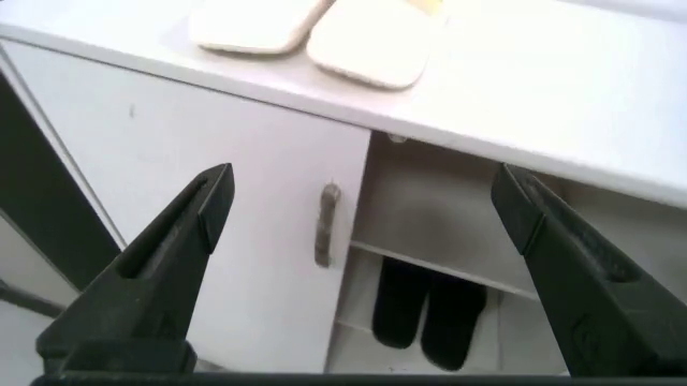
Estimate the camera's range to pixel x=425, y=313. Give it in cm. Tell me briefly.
Seen from the camera, pixel x=425, y=313 lies at a depth of 58 centimeters.
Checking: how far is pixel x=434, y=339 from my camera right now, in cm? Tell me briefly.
Pixel x=434, y=339 sits 55 centimeters from the camera.
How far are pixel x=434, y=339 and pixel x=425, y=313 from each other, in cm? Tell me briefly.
In the real scene, pixel x=434, y=339 and pixel x=425, y=313 are separated by 4 centimeters, point to point.
